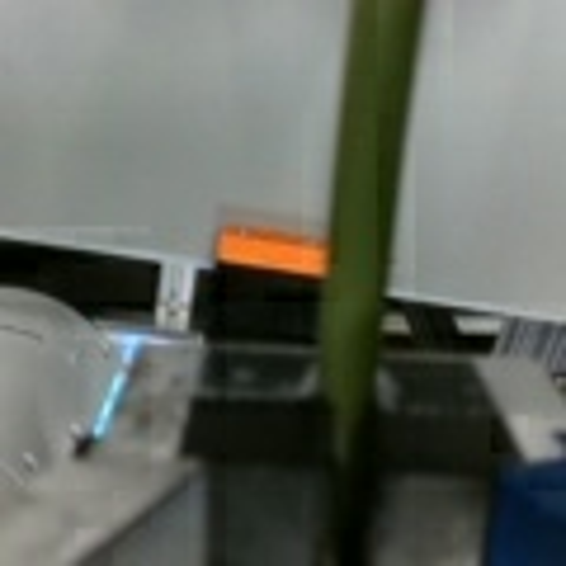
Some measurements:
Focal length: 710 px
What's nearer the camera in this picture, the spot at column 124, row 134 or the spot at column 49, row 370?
The spot at column 124, row 134 is the nearer one.
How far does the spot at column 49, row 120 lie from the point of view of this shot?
Depth: 33.6 centimeters.
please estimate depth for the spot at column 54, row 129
Maybe 33.8 centimeters.
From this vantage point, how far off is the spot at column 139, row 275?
Roughly 51.9 centimeters from the viewpoint.
